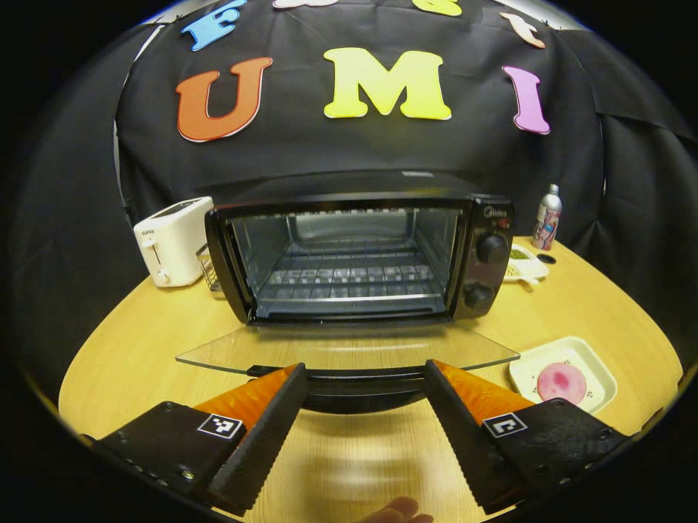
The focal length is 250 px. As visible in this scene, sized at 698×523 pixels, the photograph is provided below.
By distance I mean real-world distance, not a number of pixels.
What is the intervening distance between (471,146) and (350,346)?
62.3 cm

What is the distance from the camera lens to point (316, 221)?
448mm

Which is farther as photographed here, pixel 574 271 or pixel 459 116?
pixel 459 116

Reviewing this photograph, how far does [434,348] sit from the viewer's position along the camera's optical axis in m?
0.269

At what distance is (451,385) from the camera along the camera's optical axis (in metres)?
0.103

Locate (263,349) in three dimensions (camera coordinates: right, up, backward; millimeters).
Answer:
(-112, -128, -288)

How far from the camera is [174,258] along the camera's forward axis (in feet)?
1.267

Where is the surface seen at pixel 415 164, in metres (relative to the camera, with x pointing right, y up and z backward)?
(0.168, 0.284, -0.574)

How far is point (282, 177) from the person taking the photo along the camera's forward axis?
1.941 ft

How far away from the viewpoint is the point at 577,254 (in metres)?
0.674

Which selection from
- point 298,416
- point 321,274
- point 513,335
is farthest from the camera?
point 321,274

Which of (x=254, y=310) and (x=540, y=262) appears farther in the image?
(x=540, y=262)

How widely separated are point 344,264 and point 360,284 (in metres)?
0.060

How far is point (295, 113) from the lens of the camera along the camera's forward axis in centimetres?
51.4

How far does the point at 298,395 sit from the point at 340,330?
19.5cm

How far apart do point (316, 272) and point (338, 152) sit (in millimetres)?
387

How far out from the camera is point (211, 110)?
477 mm

